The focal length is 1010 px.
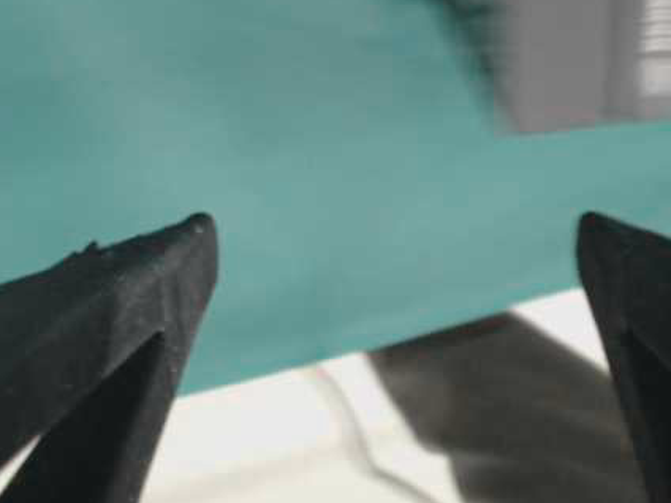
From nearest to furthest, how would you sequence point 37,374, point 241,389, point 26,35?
point 37,374
point 26,35
point 241,389

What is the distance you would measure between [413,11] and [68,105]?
0.411 ft

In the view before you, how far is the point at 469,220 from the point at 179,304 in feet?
0.880

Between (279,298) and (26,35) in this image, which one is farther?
(279,298)

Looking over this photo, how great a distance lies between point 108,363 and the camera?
0.124 m

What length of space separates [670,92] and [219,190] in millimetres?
175

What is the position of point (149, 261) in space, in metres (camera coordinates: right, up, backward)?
(-0.025, -0.001, -0.136)

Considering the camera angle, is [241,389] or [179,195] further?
[241,389]

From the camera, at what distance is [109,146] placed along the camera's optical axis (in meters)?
0.366

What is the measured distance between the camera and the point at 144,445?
0.139 metres

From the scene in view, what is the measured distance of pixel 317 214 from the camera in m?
0.395

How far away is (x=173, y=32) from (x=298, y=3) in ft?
0.143

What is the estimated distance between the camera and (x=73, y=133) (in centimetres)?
36.1

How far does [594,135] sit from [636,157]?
0.89 inches

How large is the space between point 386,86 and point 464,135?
0.038 metres

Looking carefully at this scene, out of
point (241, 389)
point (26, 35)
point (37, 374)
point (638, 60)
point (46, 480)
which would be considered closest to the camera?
point (37, 374)

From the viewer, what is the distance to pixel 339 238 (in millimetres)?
403

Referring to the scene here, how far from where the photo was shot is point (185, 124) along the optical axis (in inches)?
14.35

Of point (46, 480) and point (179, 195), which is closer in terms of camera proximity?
point (46, 480)

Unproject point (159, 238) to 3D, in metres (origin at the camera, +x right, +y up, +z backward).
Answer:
(-0.026, 0.002, -0.149)

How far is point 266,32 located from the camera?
347mm

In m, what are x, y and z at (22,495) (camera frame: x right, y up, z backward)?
(-0.040, -0.031, -0.131)

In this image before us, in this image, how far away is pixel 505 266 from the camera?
42.3cm
